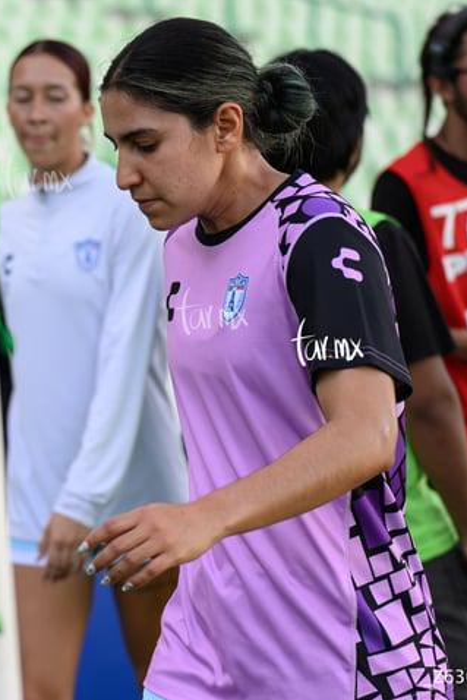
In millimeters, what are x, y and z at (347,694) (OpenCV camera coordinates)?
(141, 424, 3372)

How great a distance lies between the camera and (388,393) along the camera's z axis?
3124 mm

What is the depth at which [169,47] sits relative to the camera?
341 centimetres

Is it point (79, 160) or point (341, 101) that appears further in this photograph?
point (79, 160)

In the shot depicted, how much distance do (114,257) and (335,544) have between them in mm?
2190

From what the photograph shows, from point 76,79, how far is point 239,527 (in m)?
3.20

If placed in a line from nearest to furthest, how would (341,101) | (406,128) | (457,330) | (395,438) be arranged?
(395,438) → (341,101) → (457,330) → (406,128)

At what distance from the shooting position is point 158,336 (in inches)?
218

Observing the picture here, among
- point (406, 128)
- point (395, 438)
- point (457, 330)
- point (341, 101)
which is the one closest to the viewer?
point (395, 438)

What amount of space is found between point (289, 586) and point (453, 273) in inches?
84.9

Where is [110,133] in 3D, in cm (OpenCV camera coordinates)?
(-16, -27, 346)

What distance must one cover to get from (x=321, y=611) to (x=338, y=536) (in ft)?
0.31

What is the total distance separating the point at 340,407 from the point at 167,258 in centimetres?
79

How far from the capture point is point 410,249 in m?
4.60

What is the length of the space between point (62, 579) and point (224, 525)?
2.39m

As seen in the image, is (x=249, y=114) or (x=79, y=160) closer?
(x=249, y=114)

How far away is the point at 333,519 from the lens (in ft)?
11.1

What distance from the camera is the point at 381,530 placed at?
3.42 meters

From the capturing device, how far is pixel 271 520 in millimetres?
2912

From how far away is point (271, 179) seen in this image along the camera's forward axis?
3.53m

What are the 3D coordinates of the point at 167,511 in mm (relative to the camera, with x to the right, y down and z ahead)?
(-67, 165, 2783)

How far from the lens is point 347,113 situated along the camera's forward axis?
15.3 feet

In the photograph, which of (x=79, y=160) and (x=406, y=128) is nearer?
(x=79, y=160)
